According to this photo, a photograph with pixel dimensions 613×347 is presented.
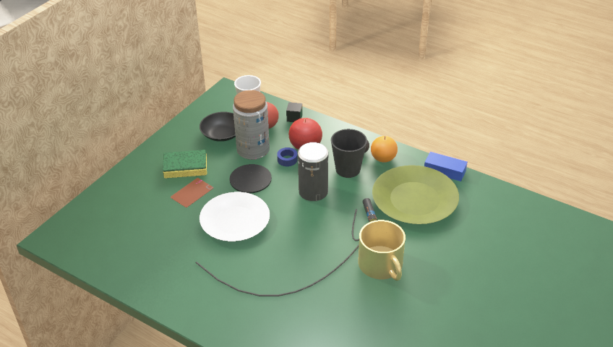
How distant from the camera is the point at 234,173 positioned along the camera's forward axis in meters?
1.847

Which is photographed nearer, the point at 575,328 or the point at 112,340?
the point at 575,328

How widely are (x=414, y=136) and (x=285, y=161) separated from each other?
1209 mm

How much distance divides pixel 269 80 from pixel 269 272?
173.8cm

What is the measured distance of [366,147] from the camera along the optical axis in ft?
6.159

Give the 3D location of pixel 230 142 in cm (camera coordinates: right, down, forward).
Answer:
(-18.5, -7.5, 193.8)

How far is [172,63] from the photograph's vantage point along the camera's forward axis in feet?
6.780

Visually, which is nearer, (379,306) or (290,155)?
(379,306)

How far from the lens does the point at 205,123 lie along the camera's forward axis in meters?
1.967

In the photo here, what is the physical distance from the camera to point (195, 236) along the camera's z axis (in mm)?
1700

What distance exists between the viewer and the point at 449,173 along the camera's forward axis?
1.822 metres

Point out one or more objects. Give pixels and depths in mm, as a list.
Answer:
- bowl (218, 126): 1979 mm
- card (191, 192): 1804 mm

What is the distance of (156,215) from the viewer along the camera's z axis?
1.751m

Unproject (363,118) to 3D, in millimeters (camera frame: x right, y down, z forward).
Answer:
(220, -209, 3057)

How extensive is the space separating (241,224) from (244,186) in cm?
12.3

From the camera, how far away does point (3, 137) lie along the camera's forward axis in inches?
65.26

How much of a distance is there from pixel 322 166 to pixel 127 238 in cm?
44.2

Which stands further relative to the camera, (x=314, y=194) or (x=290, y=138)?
(x=290, y=138)
